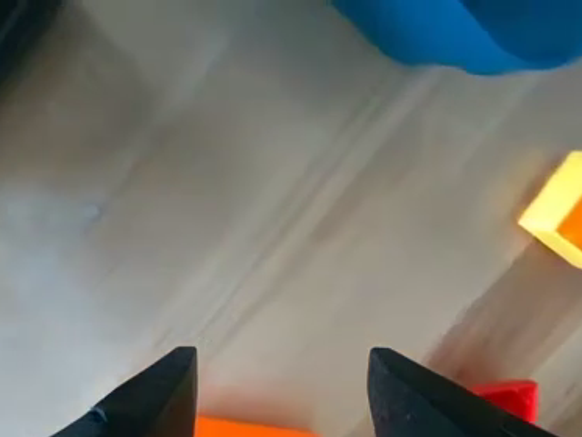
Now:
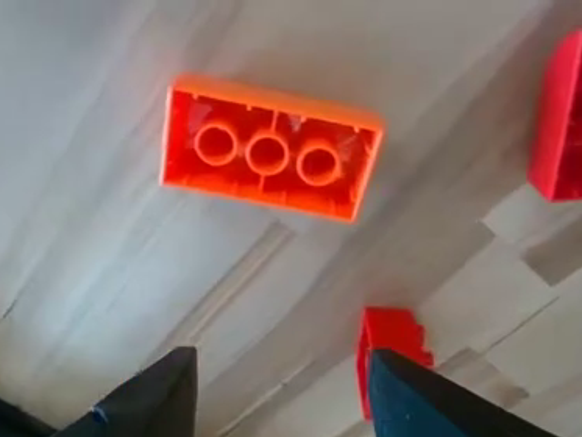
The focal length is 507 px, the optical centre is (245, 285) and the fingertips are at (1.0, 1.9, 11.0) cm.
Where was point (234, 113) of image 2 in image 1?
out of view
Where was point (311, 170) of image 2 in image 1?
out of view
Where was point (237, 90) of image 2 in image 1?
[210, 434]
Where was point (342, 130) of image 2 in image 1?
out of view
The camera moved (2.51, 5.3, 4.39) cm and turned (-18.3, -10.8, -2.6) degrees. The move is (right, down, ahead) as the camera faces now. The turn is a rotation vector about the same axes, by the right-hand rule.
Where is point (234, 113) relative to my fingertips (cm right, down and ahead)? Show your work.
Same point in image 1: out of view, so can't triangulate
Depth by eye ≈ 15.5 cm
Right of the camera = (x − centre x) × depth / focal length = (234 − 245) × 15.5 / 507 = -0.3 cm
Down from the camera = (y − centre y) × depth / focal length = (113 − 285) × 15.5 / 507 = -5.3 cm
Offset = (right, down, depth) − fingertips = (-0.3, -5.3, 15.5) − (1.0, 1.9, 11.0) = (-1.3, -7.2, 4.5) cm
Between the fingers? no
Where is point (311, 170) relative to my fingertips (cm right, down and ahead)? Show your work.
Same point in image 1: out of view, so can't triangulate
Depth by eye ≈ 16.2 cm
Right of the camera = (x − centre x) × depth / focal length = (311 − 245) × 16.2 / 507 = 2.1 cm
Down from the camera = (y − centre y) × depth / focal length = (170 − 285) × 16.2 / 507 = -3.7 cm
Offset = (right, down, depth) − fingertips = (2.1, -3.7, 16.2) − (1.0, 1.9, 11.0) = (1.1, -5.6, 5.2) cm
Between the fingers? no
